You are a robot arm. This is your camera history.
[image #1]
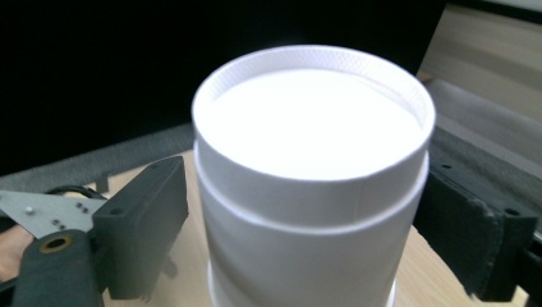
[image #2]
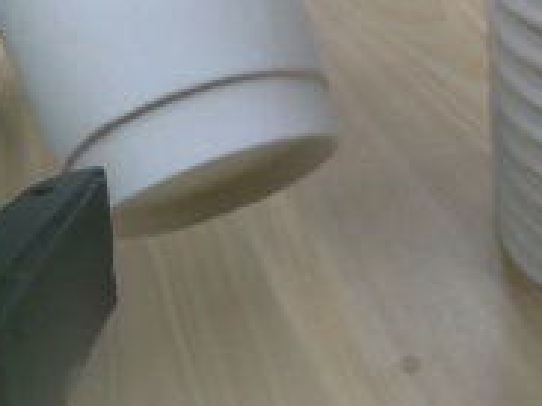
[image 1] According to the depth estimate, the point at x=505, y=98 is 4 feet from the camera.
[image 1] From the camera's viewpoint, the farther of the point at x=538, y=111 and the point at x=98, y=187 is the point at x=538, y=111.
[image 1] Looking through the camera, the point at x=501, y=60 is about 4 feet away.
